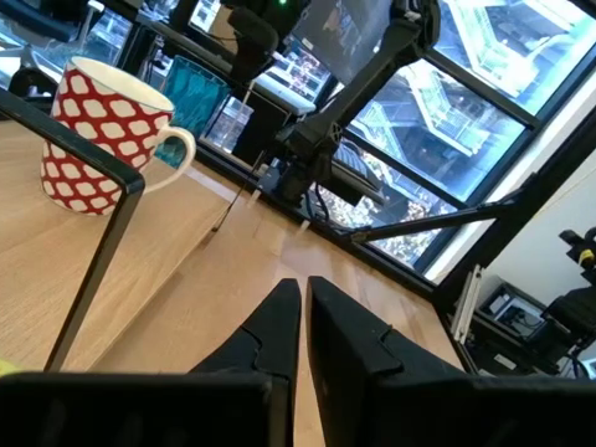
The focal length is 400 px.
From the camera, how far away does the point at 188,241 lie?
1.206 feet

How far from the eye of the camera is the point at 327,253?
706 millimetres

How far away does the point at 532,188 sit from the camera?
729 millimetres

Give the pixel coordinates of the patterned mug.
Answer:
[101, 139]

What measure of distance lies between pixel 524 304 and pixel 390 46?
2.977m

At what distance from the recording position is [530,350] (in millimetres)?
827

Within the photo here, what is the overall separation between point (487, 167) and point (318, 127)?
1.963 m

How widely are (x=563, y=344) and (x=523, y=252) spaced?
2605mm

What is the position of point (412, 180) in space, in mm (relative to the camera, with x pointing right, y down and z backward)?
(653, -246, -2376)

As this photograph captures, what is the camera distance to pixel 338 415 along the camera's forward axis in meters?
0.074

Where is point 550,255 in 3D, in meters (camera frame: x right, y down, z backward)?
(1.847, 0.234, -3.089)

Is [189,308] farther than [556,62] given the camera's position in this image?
No

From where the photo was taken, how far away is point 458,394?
3.6cm

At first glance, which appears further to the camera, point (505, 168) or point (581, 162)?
point (505, 168)

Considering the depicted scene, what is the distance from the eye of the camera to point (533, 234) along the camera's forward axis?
3.092 m

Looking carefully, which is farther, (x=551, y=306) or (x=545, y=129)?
(x=545, y=129)

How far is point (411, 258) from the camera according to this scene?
84.5 centimetres

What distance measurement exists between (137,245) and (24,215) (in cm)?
8.3
